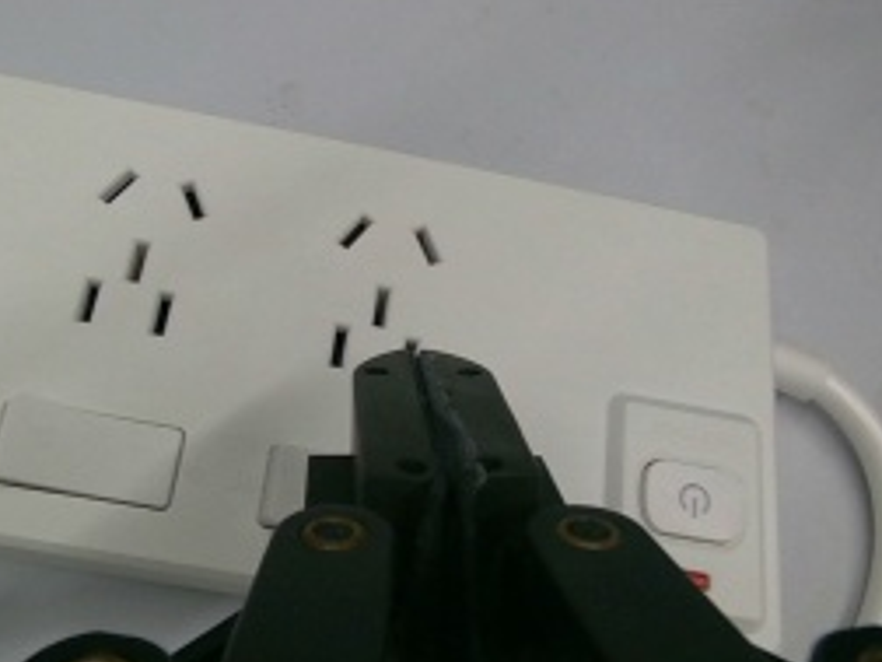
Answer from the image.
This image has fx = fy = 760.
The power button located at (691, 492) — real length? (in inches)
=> Maybe 0.7 inches.
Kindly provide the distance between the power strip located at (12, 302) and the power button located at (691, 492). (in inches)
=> Estimated: 4.8 inches.
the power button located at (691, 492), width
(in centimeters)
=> I'd say 1.3 centimeters.
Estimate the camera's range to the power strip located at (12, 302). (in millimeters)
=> 130 millimeters from the camera.
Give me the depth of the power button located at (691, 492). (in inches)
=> The power button located at (691, 492) sits about 5.2 inches away.
